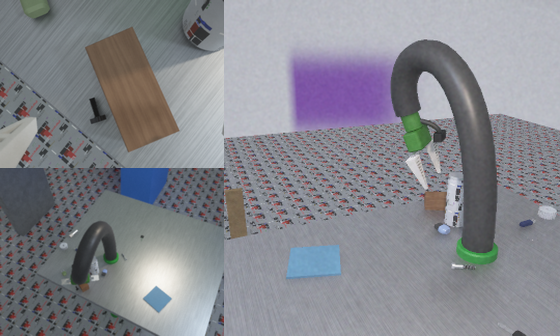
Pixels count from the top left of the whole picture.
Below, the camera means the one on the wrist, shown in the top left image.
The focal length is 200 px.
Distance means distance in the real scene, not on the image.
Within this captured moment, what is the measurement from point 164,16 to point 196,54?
47 millimetres

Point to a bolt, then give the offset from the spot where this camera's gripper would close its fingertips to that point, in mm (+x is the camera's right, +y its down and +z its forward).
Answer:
[96,112], offset (-24, 3, 70)

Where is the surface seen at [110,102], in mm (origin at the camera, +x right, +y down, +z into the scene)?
(-1, 14, 151)

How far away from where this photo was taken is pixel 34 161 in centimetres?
111.6

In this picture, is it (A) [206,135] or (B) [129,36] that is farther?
(A) [206,135]

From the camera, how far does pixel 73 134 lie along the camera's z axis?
3.644ft

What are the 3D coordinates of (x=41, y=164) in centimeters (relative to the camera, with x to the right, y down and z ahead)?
(-38.0, 43.6, 111.0)

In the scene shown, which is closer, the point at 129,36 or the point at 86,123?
the point at 129,36

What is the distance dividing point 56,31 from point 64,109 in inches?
3.05

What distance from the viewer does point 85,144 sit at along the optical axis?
109.9 centimetres

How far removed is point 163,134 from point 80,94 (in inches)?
3.44

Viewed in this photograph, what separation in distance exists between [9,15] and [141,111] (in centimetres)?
16.6

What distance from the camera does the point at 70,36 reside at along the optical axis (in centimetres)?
20.1

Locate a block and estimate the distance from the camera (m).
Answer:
(131, 90), 0.151 m

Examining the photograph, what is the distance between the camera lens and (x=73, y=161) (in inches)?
43.13

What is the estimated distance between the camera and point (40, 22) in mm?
206

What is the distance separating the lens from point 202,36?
16.2 centimetres

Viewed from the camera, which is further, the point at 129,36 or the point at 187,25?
the point at 187,25

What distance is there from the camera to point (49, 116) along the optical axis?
1.13m
